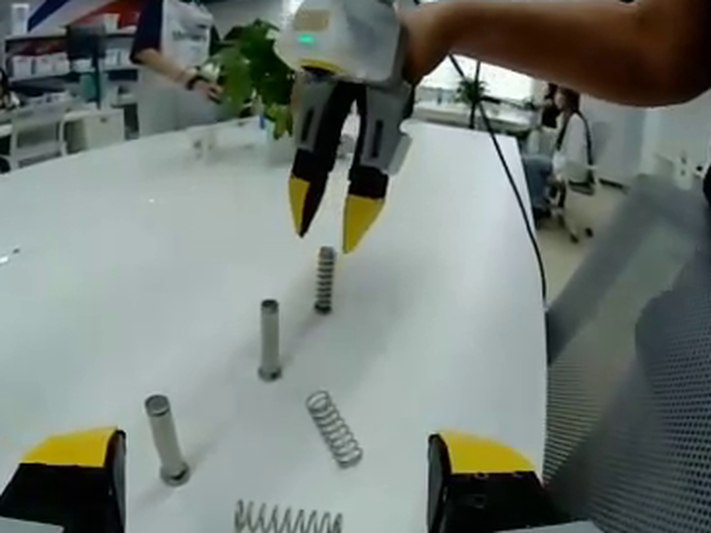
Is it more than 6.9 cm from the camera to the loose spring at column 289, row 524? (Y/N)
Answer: Y.
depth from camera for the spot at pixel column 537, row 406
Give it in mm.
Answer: That's 260 mm.
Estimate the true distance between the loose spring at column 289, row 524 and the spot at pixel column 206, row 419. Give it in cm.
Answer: ~8.8 cm
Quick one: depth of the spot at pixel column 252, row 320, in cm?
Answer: 32.8 cm or so.
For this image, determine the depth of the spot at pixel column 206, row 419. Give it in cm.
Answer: Close to 22.6 cm.
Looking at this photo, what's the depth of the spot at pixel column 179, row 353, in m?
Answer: Roughly 0.278 m from the viewpoint.
